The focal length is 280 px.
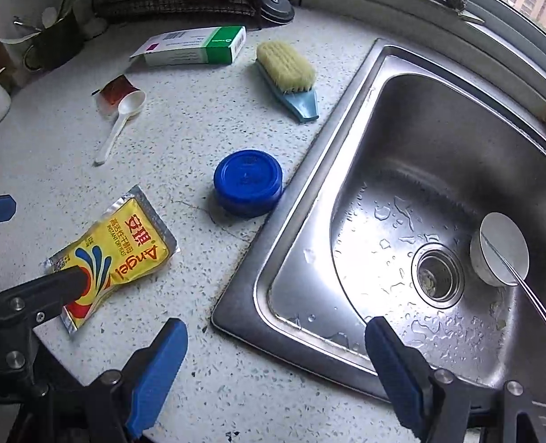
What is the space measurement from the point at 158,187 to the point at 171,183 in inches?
0.40

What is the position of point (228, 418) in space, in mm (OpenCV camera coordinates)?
(-25, 108, 120)

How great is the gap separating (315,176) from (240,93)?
114 millimetres

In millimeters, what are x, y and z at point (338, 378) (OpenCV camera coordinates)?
(36, 85, 128)

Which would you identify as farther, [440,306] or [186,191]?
[440,306]

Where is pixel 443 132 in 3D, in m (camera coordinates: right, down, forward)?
(0.256, -0.141, 0.341)

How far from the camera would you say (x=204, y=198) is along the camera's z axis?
0.18 metres

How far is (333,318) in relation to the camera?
0.15 metres

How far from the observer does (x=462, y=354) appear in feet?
0.98

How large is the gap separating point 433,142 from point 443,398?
408mm

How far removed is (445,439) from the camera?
0.04 m

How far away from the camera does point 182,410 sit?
121 millimetres

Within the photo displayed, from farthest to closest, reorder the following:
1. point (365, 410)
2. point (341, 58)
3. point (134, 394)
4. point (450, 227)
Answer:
1. point (450, 227)
2. point (341, 58)
3. point (365, 410)
4. point (134, 394)

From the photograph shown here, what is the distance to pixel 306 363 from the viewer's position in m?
0.13

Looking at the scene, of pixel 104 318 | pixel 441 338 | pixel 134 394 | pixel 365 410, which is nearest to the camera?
pixel 134 394

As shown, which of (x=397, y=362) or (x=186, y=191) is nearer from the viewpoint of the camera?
(x=397, y=362)

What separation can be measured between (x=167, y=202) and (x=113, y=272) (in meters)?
0.06

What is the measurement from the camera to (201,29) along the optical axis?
0.857 ft

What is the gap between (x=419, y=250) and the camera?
0.38 meters

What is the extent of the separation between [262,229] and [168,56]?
23.9 centimetres

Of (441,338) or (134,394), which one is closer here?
(134,394)

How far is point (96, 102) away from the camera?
0.793 ft

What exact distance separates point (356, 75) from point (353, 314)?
0.24m
